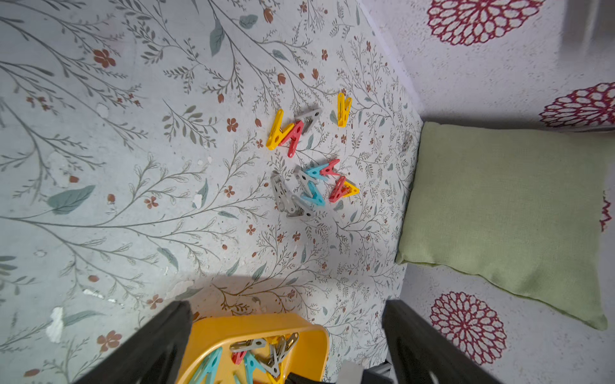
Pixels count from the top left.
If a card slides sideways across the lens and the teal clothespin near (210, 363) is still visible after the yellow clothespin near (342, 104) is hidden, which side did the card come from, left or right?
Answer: right
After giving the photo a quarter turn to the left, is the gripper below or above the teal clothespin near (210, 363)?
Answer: above
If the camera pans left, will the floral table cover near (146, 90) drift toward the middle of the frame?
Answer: yes
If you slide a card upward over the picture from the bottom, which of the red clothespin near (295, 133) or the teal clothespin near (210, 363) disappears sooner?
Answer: the teal clothespin
